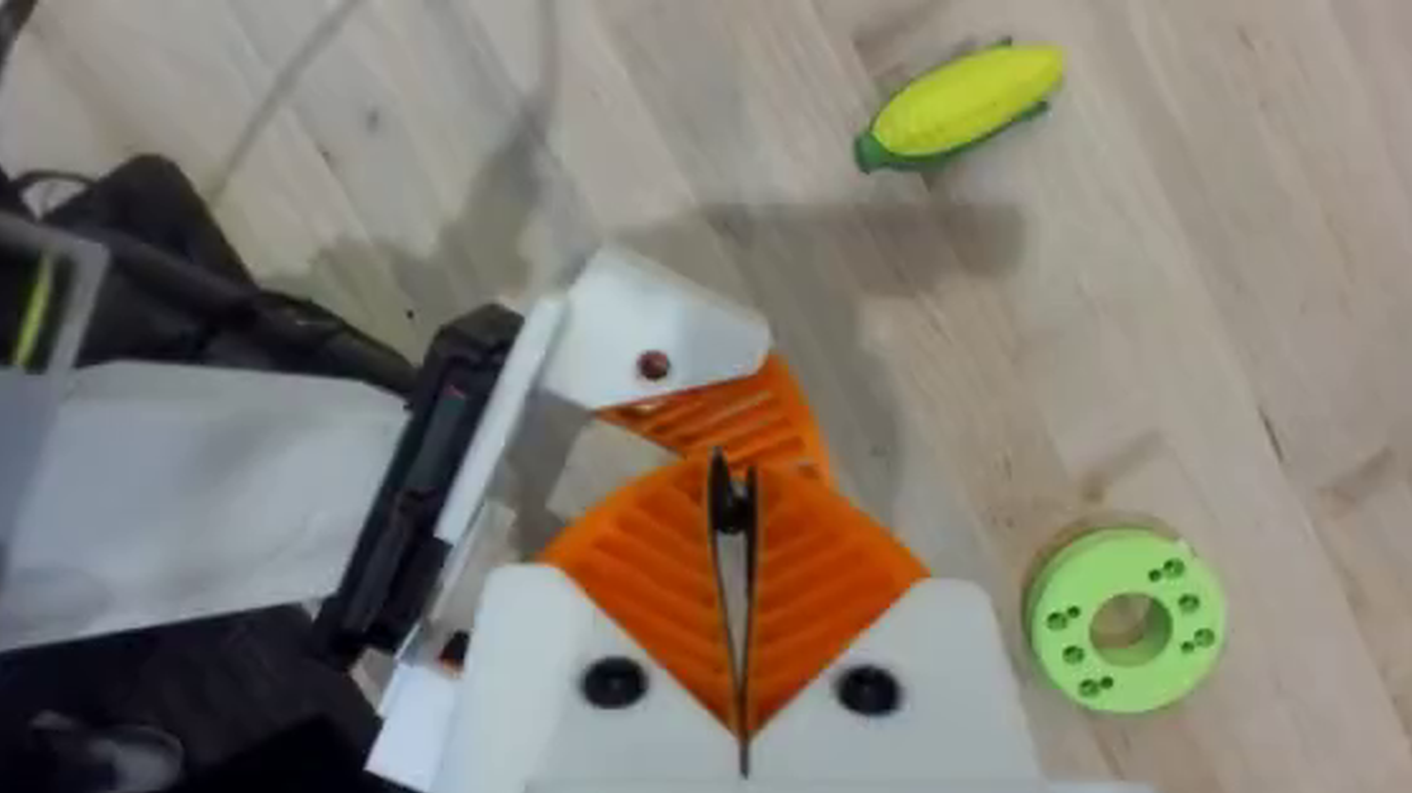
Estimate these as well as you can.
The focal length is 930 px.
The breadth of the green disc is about 9 cm.
